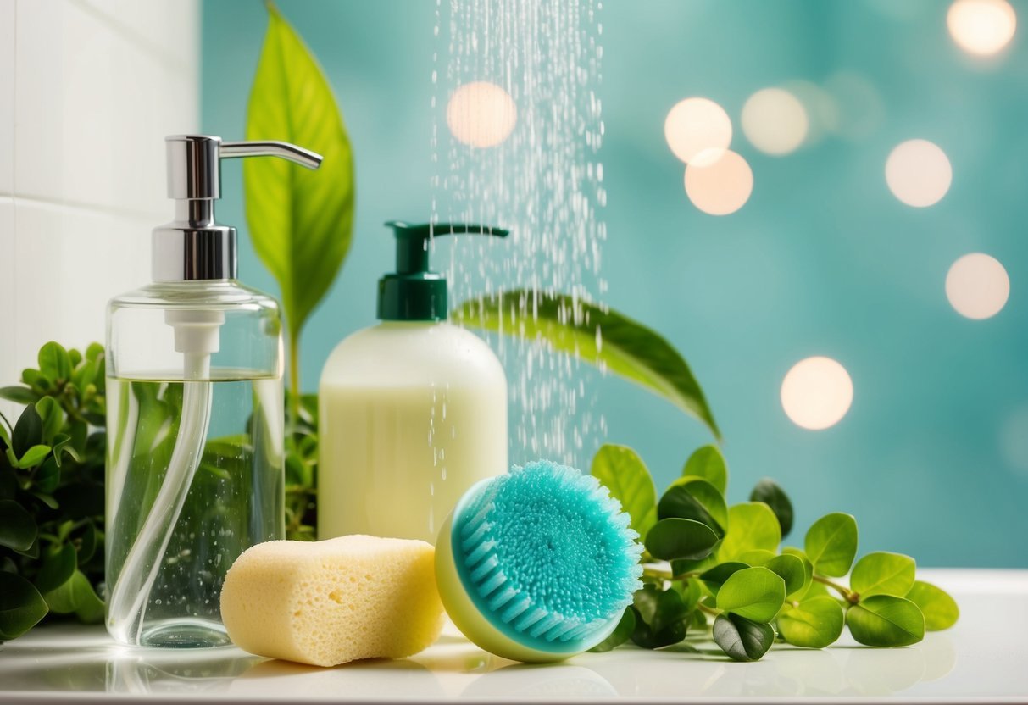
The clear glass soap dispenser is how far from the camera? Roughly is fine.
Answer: It's roughly 58 cm from the lens.
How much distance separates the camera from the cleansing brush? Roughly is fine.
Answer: Somewhere near 53 cm.
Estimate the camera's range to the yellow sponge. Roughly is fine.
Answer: Maybe 53 cm.
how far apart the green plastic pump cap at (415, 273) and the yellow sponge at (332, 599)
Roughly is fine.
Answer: My estimate is 16 cm.
